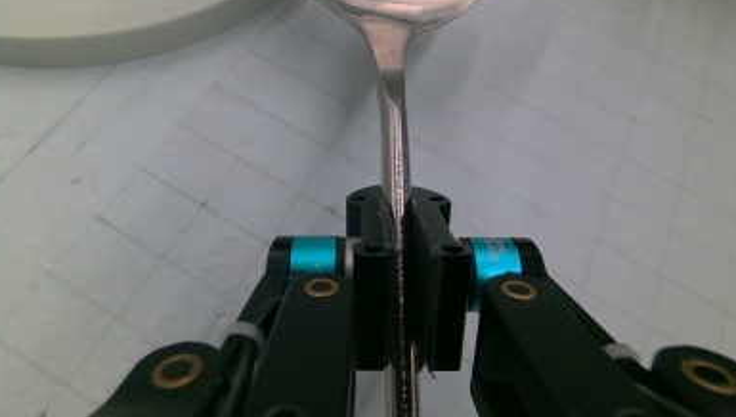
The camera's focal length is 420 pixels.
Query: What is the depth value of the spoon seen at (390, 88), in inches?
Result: about 4.1in
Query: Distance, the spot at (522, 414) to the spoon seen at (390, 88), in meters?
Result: about 0.075m
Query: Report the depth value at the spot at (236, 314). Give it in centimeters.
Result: about 11.9cm
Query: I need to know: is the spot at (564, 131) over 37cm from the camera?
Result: no
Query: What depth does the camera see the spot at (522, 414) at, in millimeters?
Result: about 65mm
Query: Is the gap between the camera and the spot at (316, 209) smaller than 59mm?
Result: no
